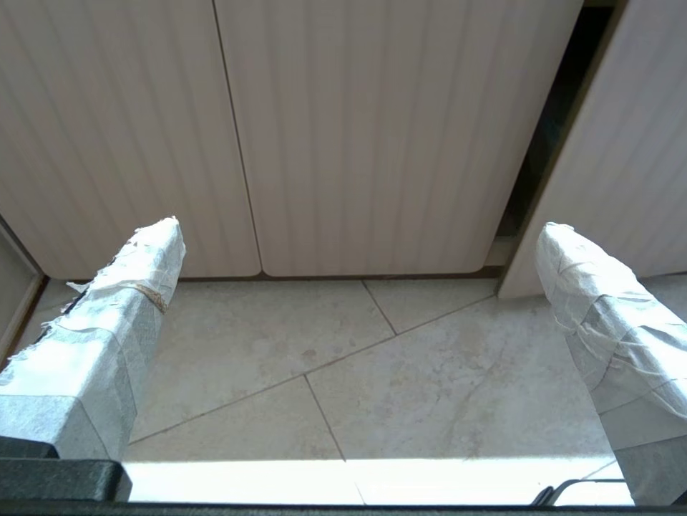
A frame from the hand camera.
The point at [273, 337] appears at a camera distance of 88.1 cm.
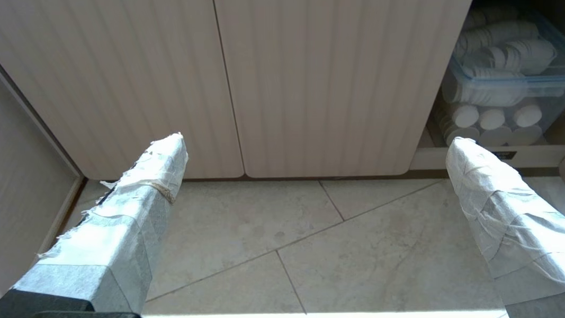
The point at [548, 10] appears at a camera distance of 92.1 cm.
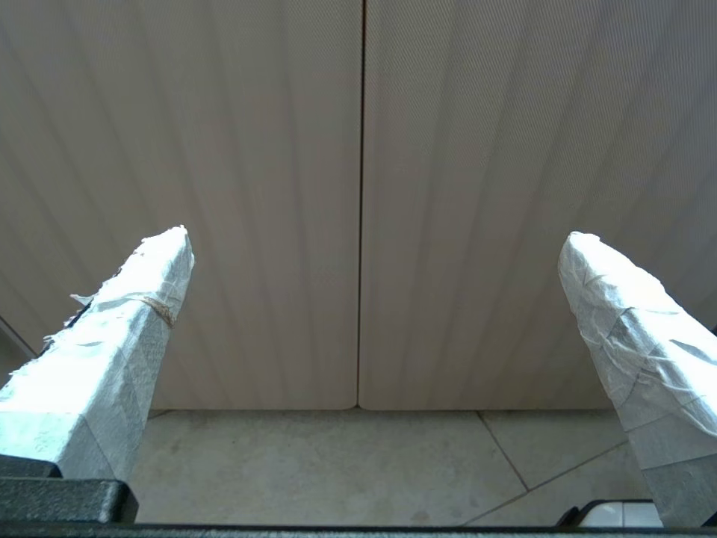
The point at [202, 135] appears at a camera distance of 37.6 cm.
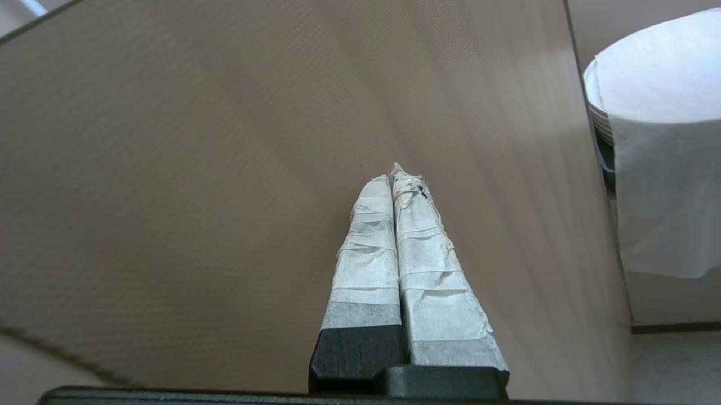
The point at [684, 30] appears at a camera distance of 54.6 cm.
